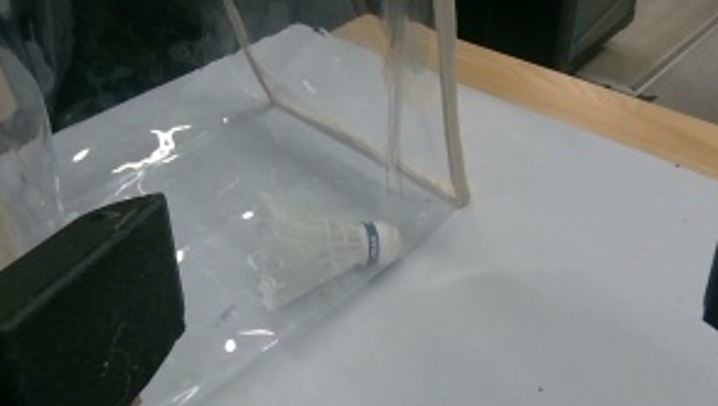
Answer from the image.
Tell me the distance between the shuttlecock near 318,252 and pixel 571,67. Report lengths in millimetres. Number only.
1590
From where this photo was taken, how far away is pixel 588,40, in millimetres? Number only.
1671
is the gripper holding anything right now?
No, nothing between the jaws
Report the depth value at the shuttlecock near 318,252. Report lengths in millimetres. Number only.
323
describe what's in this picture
A white shuttlecock with a blue band lies in a clear plastic bag with beige edging on a white surface, with dark gripper jaws at the left and right edges.
I need to know: is pixel 94,316 nearer the camera than pixel 608,210 is? Write 1 for yes and 0 for no.
1
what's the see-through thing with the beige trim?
A clear plastic bag
